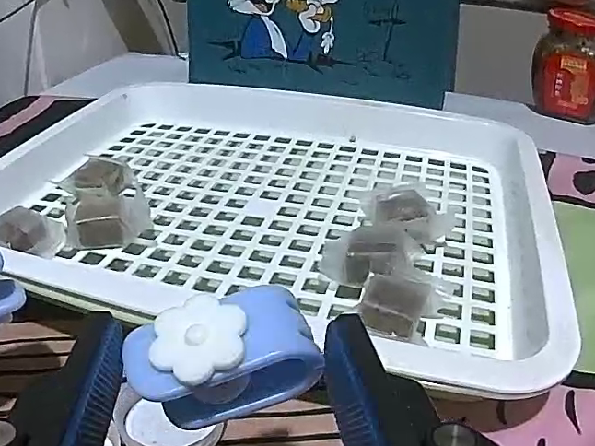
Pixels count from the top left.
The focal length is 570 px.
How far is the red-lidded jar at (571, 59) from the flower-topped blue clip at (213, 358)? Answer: 0.490 meters.
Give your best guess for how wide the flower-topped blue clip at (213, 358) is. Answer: 0.040 meters.
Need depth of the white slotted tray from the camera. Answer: 0.353 meters.
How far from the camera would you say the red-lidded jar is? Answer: 0.443 meters.
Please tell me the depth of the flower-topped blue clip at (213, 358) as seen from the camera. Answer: 0.110 meters.
